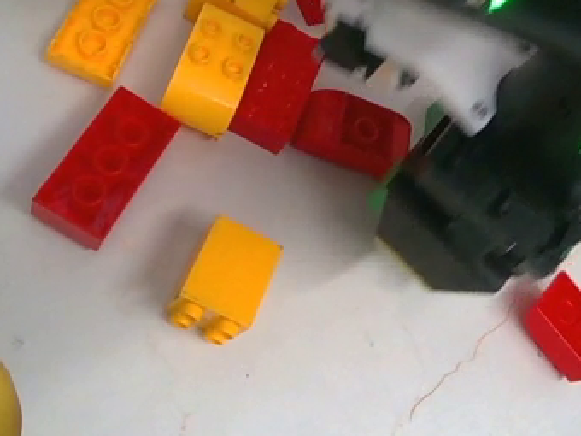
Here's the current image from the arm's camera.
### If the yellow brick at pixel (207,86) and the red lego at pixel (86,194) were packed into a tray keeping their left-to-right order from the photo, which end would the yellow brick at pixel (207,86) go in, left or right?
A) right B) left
A) right

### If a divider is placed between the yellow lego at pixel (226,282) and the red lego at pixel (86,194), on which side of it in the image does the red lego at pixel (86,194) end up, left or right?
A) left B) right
A) left

